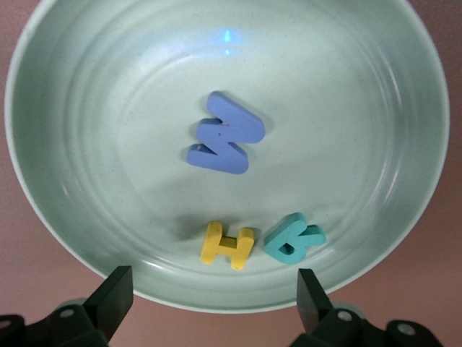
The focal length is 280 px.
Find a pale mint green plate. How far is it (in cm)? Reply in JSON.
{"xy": [87, 145], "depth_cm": 14.7}
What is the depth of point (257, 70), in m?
0.128
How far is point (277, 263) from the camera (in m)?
0.189
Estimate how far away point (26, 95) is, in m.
0.116
